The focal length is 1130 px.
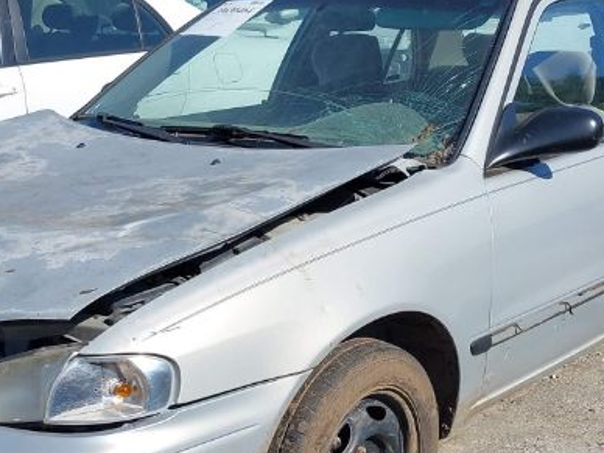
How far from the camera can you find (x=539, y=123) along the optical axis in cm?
361

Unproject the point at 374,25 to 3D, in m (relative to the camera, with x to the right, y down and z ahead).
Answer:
(0.26, -0.72, 4.13)

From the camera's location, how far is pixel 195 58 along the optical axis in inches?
172

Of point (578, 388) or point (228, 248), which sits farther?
point (578, 388)

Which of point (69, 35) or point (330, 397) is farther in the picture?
point (69, 35)

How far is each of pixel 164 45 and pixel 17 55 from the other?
2082 mm

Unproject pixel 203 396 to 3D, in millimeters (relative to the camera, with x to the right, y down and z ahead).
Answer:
(-237, 406, 2677)

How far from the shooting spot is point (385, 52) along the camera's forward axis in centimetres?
401

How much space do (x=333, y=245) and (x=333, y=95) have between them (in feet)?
3.54

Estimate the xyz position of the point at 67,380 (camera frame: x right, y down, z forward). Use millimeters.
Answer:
(-547, 360, 2620)

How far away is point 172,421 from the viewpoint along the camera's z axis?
262 centimetres

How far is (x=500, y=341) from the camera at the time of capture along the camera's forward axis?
3.62 meters

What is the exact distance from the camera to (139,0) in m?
7.12

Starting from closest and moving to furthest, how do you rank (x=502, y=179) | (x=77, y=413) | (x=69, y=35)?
(x=77, y=413)
(x=502, y=179)
(x=69, y=35)

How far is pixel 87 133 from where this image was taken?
160 inches

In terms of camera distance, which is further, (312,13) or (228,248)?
(312,13)

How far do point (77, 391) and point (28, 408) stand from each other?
0.13 metres

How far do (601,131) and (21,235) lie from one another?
1836 millimetres

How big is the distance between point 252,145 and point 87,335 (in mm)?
1140

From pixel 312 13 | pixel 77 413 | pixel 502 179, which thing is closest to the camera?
pixel 77 413

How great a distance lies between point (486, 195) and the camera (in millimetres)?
3499

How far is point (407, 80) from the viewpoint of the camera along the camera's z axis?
12.7ft

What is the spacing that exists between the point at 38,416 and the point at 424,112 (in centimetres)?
171
